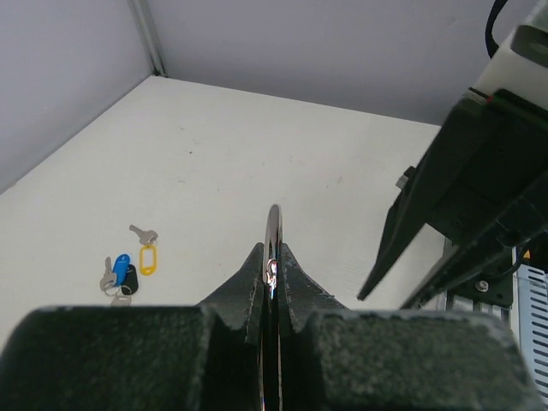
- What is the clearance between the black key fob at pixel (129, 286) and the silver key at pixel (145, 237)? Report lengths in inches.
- 1.5 inches.
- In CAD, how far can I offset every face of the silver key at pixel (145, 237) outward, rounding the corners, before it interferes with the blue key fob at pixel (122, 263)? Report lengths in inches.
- 1.0 inches.
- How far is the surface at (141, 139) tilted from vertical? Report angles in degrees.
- 90°.
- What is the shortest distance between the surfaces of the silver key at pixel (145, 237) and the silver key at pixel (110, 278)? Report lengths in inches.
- 1.8 inches.
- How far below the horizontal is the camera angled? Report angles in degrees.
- 49°.
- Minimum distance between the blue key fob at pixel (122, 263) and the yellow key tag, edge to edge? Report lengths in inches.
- 0.5 inches.
